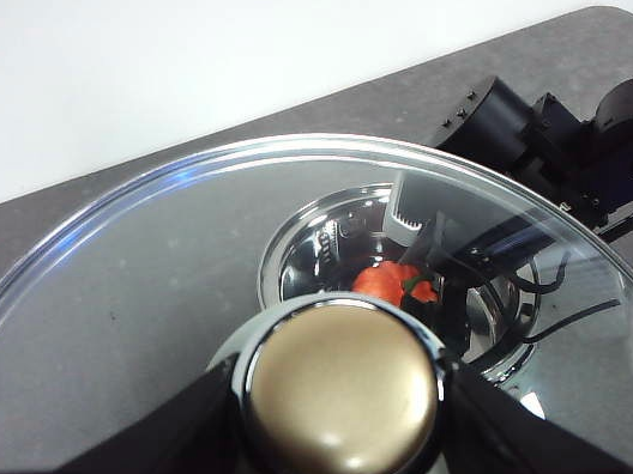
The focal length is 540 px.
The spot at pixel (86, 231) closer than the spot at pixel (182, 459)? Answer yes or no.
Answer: No
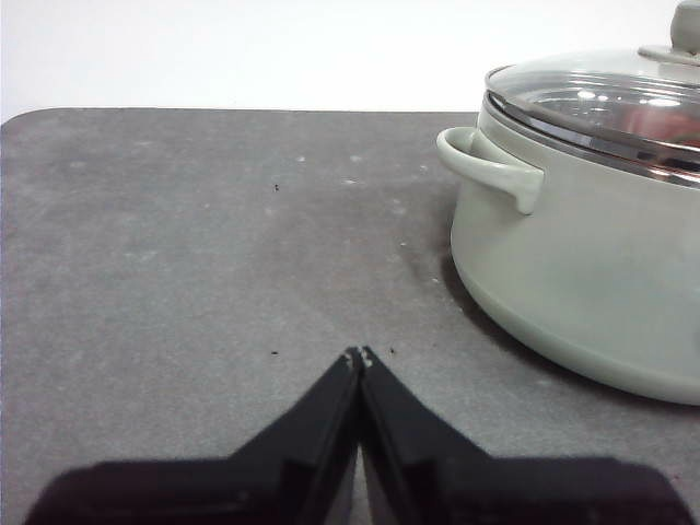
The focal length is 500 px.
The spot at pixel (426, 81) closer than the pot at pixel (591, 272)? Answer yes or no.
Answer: No
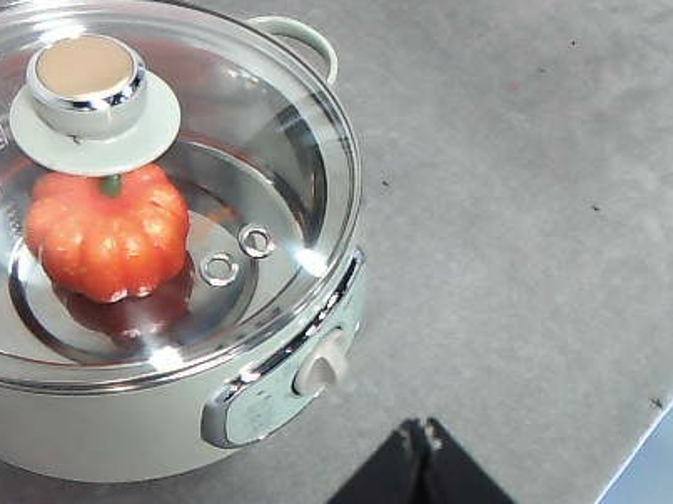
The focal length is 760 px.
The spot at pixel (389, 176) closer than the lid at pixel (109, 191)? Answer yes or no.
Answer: No
